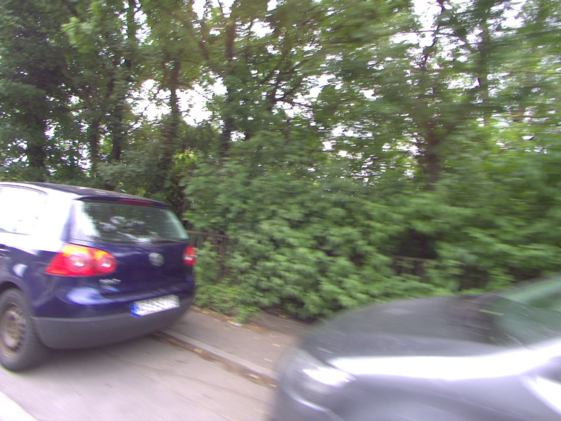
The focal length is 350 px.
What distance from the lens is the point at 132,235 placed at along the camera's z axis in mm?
3493

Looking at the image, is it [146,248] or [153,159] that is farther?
[153,159]

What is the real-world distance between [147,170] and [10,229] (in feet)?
9.55

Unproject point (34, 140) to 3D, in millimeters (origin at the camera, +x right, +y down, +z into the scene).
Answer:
(-4937, -1334, 6648)

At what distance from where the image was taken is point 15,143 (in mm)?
7747

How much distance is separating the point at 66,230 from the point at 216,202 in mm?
2462

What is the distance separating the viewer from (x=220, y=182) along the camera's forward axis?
15.5 ft

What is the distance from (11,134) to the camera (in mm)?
6317

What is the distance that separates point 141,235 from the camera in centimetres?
356

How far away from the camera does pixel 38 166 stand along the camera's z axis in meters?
7.60

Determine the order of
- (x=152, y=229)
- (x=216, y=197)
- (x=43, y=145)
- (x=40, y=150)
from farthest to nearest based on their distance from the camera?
1. (x=40, y=150)
2. (x=43, y=145)
3. (x=216, y=197)
4. (x=152, y=229)

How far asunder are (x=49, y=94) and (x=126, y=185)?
4.01 meters

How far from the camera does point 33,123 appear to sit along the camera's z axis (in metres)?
7.14

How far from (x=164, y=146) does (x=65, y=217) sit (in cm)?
430

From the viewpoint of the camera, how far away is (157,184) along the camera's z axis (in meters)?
6.71

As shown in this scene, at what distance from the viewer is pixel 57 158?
292 inches

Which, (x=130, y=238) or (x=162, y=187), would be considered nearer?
(x=130, y=238)

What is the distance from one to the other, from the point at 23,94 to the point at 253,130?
4459 millimetres

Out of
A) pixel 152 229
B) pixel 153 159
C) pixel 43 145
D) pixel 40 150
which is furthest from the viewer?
pixel 40 150

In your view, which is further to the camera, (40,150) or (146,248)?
(40,150)

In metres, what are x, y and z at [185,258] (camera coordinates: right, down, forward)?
(-1.00, 0.48, 3.50)

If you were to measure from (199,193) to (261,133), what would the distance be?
127cm

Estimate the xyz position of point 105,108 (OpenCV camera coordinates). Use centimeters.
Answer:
(-344, -190, 657)
